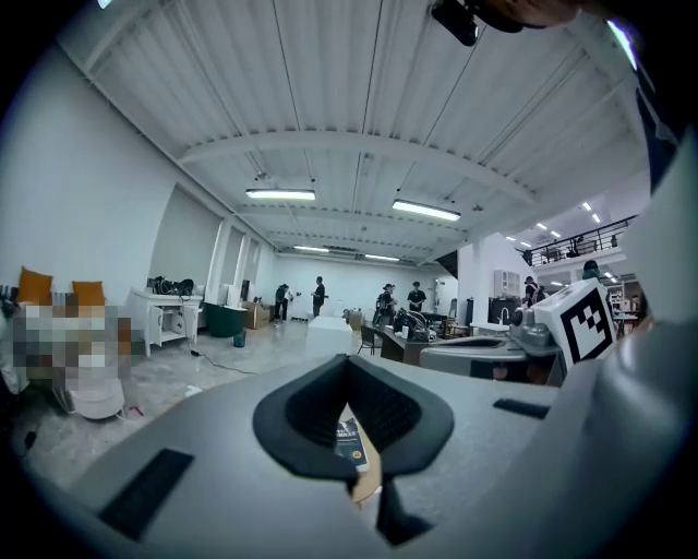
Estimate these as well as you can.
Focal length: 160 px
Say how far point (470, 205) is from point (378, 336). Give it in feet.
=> 9.3
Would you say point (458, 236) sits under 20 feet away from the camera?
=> Yes
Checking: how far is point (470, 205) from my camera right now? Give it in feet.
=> 8.0
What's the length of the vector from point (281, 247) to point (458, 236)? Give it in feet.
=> 16.0
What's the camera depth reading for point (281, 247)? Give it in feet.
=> 15.6
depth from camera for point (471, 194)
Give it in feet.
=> 7.1
